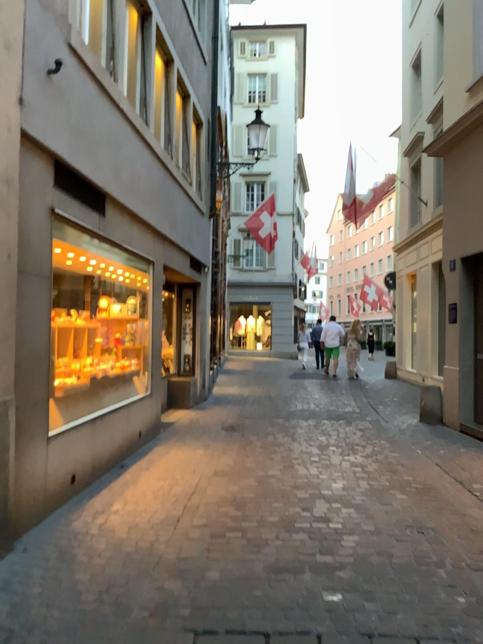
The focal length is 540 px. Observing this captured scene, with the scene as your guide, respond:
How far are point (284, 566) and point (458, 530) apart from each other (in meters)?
1.37

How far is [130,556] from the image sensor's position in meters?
3.20

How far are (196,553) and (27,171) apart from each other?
101 inches

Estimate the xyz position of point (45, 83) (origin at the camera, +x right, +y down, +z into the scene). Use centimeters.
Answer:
(-130, -155, 359)

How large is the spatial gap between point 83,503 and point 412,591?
7.85ft

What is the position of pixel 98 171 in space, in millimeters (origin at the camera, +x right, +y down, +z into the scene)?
(-1215, -1228, 4594)

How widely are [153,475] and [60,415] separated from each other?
3.65 feet

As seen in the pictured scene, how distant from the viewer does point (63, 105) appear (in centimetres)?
389

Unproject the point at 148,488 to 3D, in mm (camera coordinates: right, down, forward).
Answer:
(-764, 1436, 4469)

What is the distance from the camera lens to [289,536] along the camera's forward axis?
3549 millimetres

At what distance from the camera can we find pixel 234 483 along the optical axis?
472 centimetres

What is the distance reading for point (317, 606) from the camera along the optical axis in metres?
2.65

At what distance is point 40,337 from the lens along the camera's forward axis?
3.36 meters

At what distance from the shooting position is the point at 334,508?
13.4 feet

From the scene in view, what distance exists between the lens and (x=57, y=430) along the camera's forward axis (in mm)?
3955

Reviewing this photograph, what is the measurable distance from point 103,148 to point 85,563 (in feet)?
10.9

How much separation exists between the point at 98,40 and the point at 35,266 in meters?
2.34

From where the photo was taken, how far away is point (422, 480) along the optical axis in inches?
190
